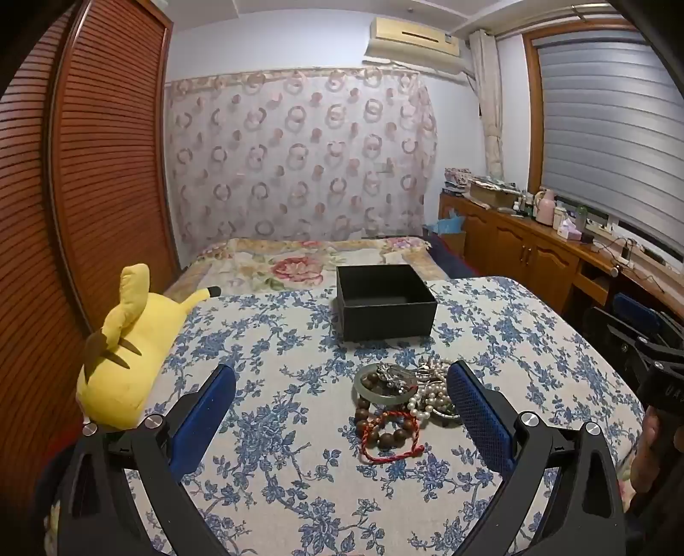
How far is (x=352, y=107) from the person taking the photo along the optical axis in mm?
1776

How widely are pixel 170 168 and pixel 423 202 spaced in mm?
2303

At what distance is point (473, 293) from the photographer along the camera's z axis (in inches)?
18.69

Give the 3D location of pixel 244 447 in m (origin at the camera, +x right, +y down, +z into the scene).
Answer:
(-0.095, 0.152, 0.210)

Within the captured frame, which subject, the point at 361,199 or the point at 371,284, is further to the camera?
the point at 361,199

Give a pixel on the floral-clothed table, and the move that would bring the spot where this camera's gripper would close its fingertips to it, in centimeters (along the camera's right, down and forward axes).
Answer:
(274, 470), offset (-6.1, 12.7, 6.2)

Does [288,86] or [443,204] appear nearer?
[288,86]

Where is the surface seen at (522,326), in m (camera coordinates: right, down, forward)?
(0.310, 0.061, 0.372)

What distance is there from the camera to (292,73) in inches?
61.01

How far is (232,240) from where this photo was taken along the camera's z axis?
4.650 feet

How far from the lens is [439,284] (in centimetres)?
50.3

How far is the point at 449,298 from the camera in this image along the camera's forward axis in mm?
455

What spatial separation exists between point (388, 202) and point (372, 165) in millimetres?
359

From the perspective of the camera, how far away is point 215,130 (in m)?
1.656

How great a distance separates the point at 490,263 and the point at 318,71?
2.021 m

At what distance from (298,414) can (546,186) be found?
2.226 m

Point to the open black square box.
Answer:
[384, 301]

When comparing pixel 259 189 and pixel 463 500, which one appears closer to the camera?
pixel 463 500

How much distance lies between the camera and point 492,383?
0.275 metres
